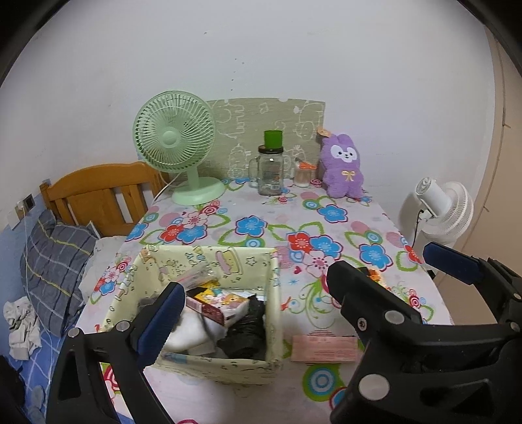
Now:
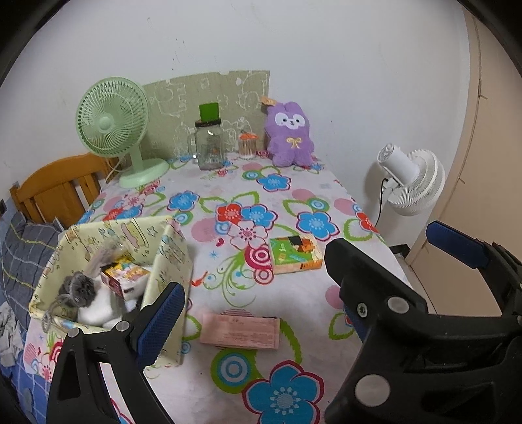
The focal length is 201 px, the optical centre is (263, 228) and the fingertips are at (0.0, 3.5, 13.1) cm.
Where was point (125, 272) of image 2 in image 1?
[219, 298]
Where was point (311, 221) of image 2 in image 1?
[370, 253]
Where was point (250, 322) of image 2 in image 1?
[334, 341]
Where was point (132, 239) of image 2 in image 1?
[225, 266]
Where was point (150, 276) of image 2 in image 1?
[272, 307]
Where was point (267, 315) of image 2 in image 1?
[346, 334]
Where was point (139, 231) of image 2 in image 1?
[236, 260]
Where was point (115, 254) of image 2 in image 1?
[203, 279]
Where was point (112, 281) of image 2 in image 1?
[208, 308]
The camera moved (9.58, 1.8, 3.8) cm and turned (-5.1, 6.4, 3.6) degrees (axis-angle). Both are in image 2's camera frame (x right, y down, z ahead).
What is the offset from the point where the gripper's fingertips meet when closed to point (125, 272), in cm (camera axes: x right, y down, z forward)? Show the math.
Match in image 1: (219, 298)
Lens distortion: too large to triangulate
Depth by eye ≈ 20.6 cm
Right of the camera ≈ -17.4 cm
Down from the camera ≈ 5.6 cm
Offset = (right, down, depth) − fingertips = (-17.4, 5.6, 20.6) − (0.0, 3.5, 13.1) = (-17.4, 2.1, 7.5) cm
Between the fingers? no
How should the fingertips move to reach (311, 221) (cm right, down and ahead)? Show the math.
Match in image 1: (370, 253)
Lens distortion: too large to triangulate
Depth by eye ≈ 36.9 cm
Right of the camera ≈ 9.1 cm
Down from the camera ≈ -1.1 cm
Offset = (right, down, depth) − fingertips = (9.1, -1.1, 36.9) − (0.0, 3.5, 13.1) = (9.1, -4.6, 23.8) cm
Between the fingers? no
